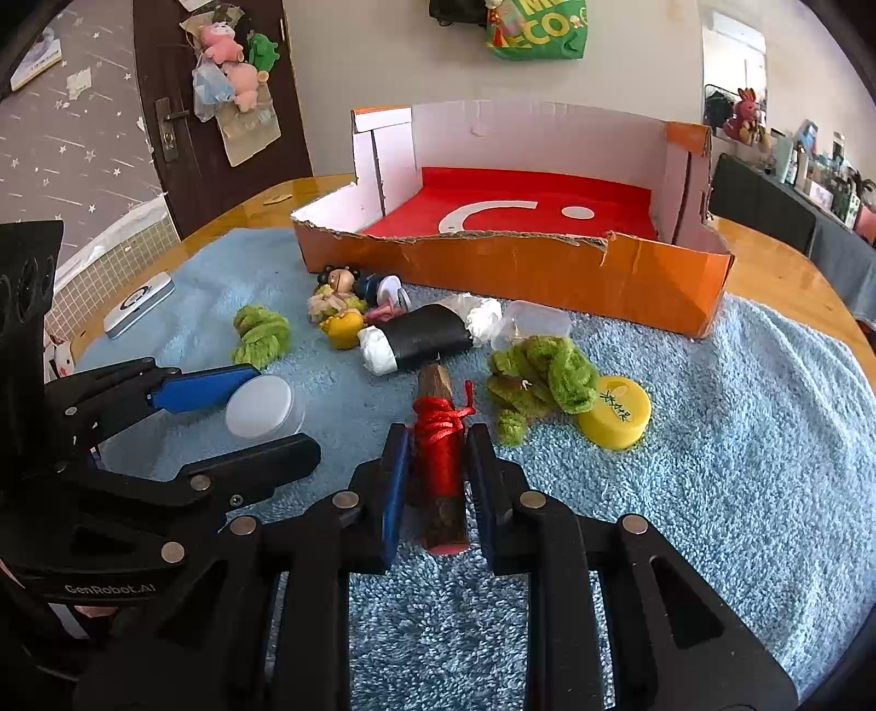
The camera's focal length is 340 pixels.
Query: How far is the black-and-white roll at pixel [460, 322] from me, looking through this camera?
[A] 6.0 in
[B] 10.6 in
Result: A
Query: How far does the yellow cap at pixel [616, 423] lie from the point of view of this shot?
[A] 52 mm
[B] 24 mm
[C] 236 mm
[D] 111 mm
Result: D
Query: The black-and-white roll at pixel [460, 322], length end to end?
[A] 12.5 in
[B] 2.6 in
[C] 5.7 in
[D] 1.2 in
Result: B
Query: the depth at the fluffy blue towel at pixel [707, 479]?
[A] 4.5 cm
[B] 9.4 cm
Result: B
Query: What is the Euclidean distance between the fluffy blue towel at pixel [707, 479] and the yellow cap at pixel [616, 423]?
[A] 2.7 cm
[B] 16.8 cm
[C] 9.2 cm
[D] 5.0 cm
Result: D
